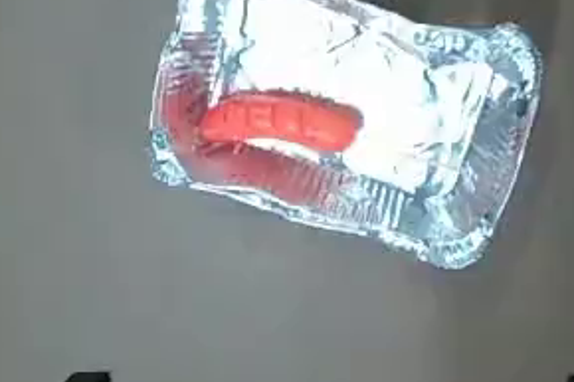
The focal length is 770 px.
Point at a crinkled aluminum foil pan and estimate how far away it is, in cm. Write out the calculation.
Location: (420, 80)
Opposite edges: (161, 53), (522, 159)
Apparent size = √((522 − 161)² + (159 − 53)²) = 376 px
Actual size ≈ 23.1 cm
Distance = focal length × actual size ÷ apparent size = 770 × 23.1 ÷ 376 = 47.3 cm
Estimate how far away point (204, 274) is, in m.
0.546
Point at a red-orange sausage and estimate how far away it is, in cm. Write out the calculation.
Location: (270, 123)
Opposite edges: (206, 113), (361, 128)
Apparent size = √((361 − 206)² + (128 − 113)²) = 156 px
Actual size ≈ 10.2 cm
Distance = focal length × actual size ÷ apparent size = 770 × 10.2 ÷ 156 = 50.3 cm
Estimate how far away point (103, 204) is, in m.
0.536
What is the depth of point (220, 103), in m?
0.500
